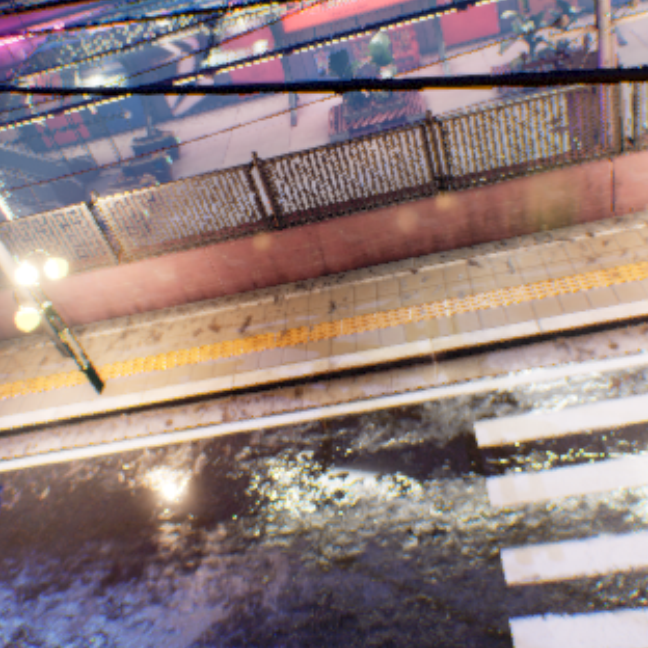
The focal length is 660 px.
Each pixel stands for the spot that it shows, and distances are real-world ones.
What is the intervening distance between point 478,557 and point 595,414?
2.13 metres

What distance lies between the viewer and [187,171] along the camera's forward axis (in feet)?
93.3

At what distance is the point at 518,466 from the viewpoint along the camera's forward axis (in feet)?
24.7

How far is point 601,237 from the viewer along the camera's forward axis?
9.42 m

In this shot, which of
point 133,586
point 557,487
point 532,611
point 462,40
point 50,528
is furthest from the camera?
point 462,40

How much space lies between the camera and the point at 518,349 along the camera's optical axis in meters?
8.65

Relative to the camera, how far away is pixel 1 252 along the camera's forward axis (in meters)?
9.41

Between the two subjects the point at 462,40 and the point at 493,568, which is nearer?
the point at 493,568

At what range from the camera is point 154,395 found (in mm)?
9616

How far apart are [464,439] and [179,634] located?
365cm

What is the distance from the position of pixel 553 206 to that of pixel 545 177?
53 centimetres

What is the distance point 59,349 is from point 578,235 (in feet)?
27.3

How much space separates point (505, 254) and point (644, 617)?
5020mm

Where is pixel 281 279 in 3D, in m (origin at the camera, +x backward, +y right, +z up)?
(-10.53, -0.67, 0.77)

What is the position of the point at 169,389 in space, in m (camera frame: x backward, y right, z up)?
(-9.63, -2.19, -0.86)

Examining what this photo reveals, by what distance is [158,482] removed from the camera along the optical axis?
8756 millimetres

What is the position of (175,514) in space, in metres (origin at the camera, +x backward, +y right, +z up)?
(-8.35, -1.77, -2.20)

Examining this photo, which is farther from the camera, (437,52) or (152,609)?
(437,52)

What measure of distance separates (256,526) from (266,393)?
1937mm

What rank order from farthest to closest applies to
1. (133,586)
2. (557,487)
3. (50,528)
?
(50,528) > (133,586) > (557,487)

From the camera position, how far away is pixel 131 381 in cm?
998

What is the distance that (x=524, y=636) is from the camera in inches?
251

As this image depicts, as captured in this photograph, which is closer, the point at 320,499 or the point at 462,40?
the point at 320,499
